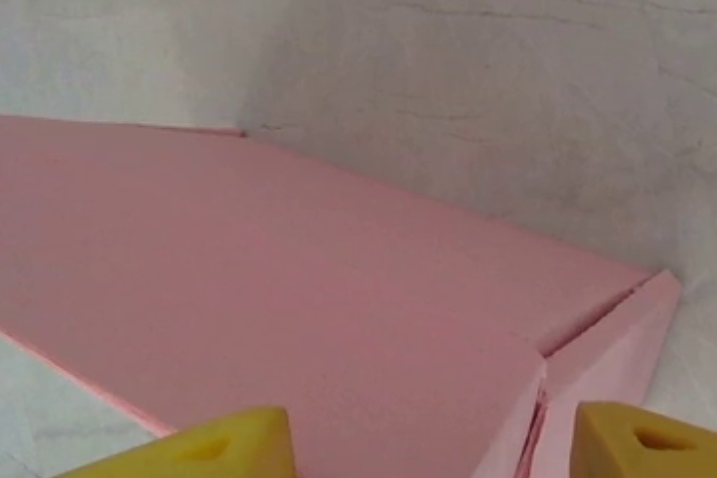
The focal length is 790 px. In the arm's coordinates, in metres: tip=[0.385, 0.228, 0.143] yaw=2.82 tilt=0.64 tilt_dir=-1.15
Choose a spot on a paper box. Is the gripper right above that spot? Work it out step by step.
Paper box: at (208, 275)
Where the gripper would land: (477, 411)
Error right in the image ≈ -0.052 m
Error up in the image ≈ 0.014 m
Image right, in the arm's axes = (cos(yaw), sin(yaw)) = (cos(2.82), sin(2.82)) = (-0.949, 0.316)
Image up, in the arm's axes = (-sin(yaw), cos(yaw)) = (-0.316, -0.949)
Move = error right * image right + error up * image up = -0.052 * (-0.949, 0.316) + 0.014 * (-0.316, -0.949) = (0.045, -0.030) m
New position = tip + move = (0.385, 0.228) + (0.045, -0.030) = (0.430, 0.198) m
Length of the move = sqrt(0.045^2 + (-0.030)^2) = 0.054 m
Lined up (within 0.02 m)? 0.054 >= 0.02, so no
